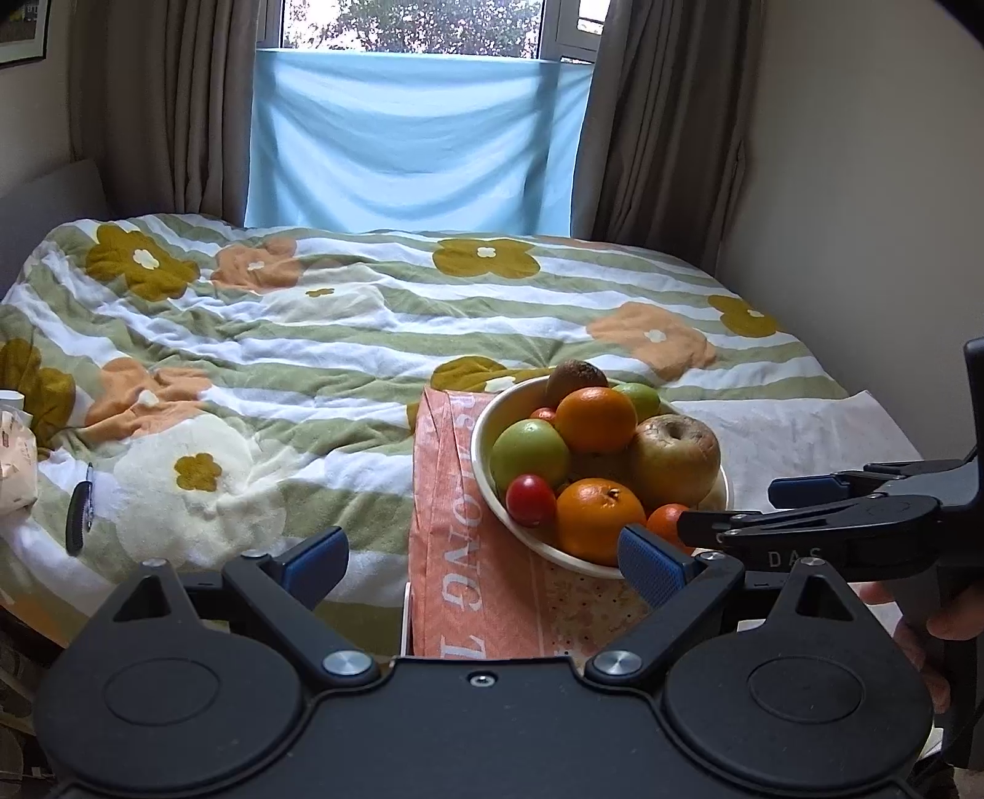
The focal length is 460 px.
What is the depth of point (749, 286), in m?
1.333
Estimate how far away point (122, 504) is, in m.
0.464
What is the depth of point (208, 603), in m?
0.085
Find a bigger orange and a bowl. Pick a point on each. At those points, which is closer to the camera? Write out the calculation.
Bigger orange: pixel (596, 509), depth ≈ 26.5 cm
Bowl: pixel (524, 397), depth ≈ 38.0 cm
Comparison: 26.5 < 38.0
Answer: bigger orange
